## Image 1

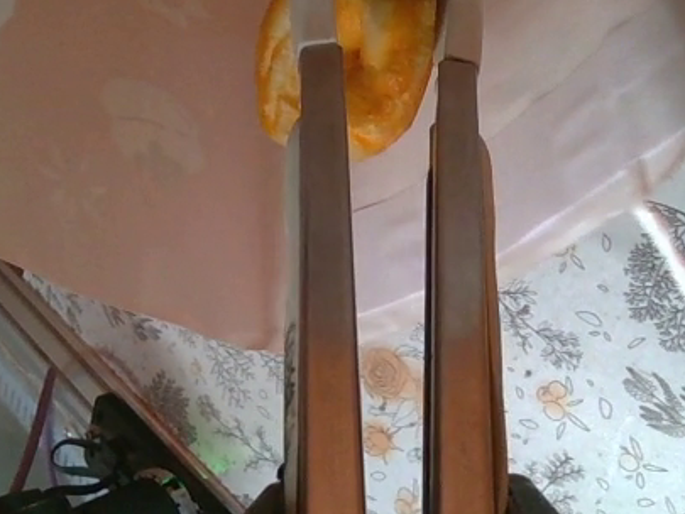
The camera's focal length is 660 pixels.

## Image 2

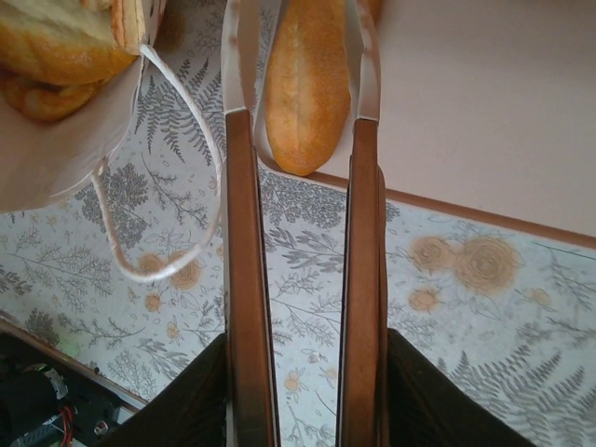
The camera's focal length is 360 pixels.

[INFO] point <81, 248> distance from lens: 41.4 centimetres
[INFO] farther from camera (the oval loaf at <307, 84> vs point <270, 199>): point <270, 199>
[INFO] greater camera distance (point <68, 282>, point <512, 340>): point <68, 282>
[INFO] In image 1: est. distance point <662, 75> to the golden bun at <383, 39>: 14.6 centimetres
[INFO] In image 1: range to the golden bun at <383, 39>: 14.0 centimetres
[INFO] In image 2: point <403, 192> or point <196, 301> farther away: point <196, 301>
